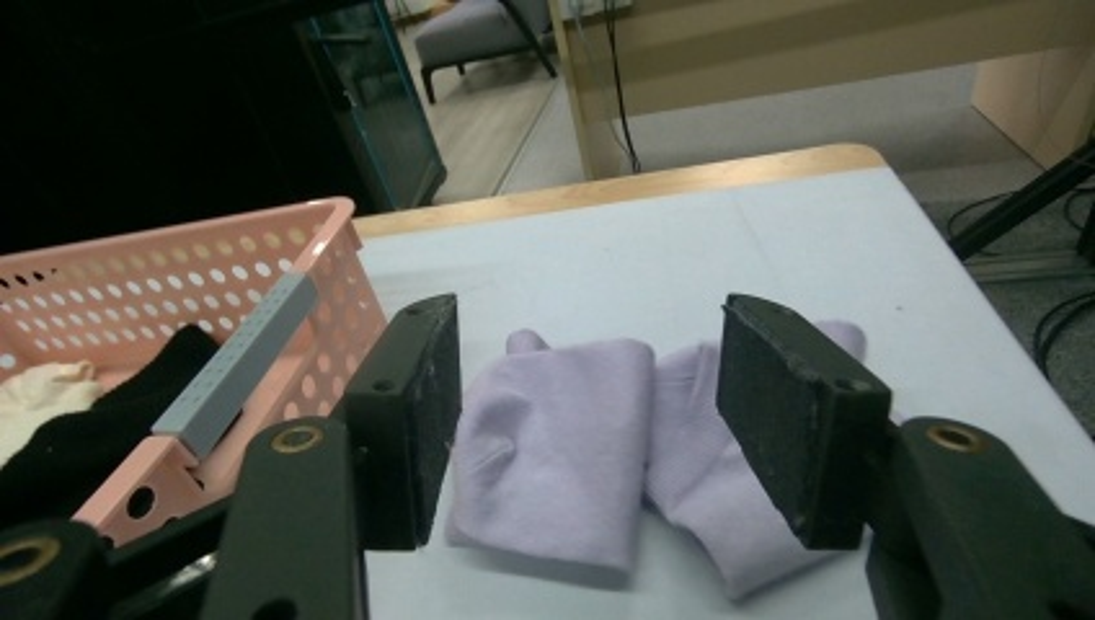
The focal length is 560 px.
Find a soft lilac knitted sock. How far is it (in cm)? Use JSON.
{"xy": [553, 430], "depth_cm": 21.2}
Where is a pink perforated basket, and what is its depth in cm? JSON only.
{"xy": [102, 295], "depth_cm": 32.8}
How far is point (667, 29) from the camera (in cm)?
129.2
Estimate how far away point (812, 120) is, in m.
1.92
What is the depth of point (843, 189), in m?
0.32
